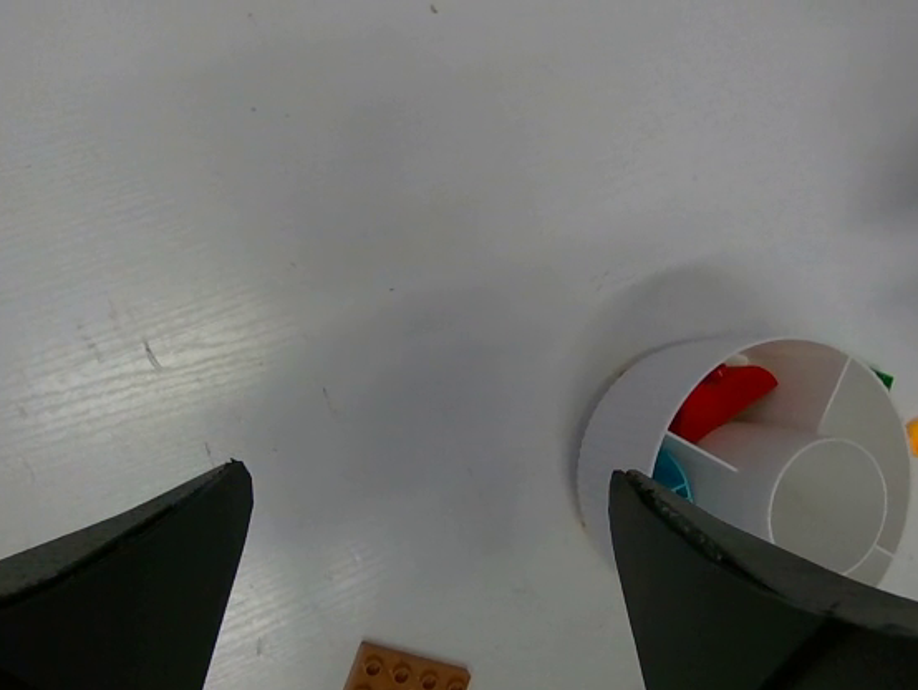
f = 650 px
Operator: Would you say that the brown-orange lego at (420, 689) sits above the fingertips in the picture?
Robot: no
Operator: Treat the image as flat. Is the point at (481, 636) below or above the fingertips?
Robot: below
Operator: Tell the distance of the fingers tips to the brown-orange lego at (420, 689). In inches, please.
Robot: 9.6 in
